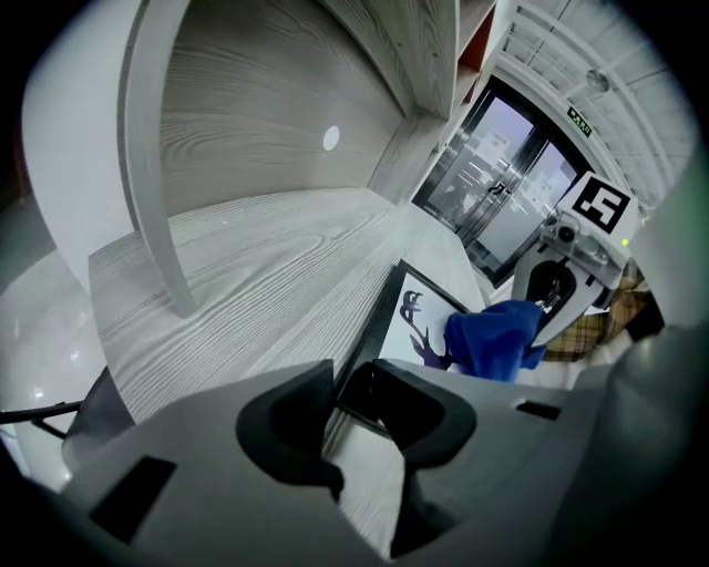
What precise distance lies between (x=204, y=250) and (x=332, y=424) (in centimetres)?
17.2

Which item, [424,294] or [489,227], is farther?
[489,227]

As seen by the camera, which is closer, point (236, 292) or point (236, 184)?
point (236, 292)

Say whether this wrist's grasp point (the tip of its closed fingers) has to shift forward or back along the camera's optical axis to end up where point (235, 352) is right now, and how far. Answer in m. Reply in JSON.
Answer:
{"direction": "back", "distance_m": 0.024}

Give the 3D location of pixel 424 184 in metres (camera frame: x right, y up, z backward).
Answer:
(1.001, 1.370, -2.045)

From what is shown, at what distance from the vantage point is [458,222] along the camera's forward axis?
2140mm

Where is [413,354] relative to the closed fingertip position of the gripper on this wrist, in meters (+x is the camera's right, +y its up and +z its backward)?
(0.047, -0.013, -0.030)

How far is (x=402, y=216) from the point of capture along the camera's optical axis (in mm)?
477

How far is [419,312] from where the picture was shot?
0.179 meters

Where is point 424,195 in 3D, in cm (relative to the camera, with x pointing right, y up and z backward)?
(102.6, 124.4, -213.9)

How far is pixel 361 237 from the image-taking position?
25.9 cm

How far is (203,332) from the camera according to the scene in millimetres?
83

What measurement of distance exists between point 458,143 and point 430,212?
103.2 cm

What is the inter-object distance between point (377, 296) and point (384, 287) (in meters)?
0.022

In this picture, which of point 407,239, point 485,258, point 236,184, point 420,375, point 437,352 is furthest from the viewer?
point 485,258

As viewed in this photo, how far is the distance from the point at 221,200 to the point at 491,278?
3.233 meters

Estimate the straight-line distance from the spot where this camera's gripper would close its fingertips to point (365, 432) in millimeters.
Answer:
56

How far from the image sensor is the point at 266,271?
0.451ft

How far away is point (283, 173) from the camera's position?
23.7 cm

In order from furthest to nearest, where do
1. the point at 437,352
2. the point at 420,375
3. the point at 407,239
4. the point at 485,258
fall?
the point at 485,258, the point at 407,239, the point at 437,352, the point at 420,375

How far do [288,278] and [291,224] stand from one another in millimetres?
98

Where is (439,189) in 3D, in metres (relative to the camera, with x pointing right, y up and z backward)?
(1.201, 1.290, -2.018)

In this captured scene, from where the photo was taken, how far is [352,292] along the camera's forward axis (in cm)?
16.7

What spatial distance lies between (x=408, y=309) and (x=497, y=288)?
9.365 ft

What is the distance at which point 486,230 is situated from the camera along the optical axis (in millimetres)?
1990

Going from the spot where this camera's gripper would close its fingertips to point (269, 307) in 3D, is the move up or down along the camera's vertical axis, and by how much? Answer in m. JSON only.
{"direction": "up", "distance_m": 0.034}

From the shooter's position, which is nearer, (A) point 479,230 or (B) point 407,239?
(B) point 407,239
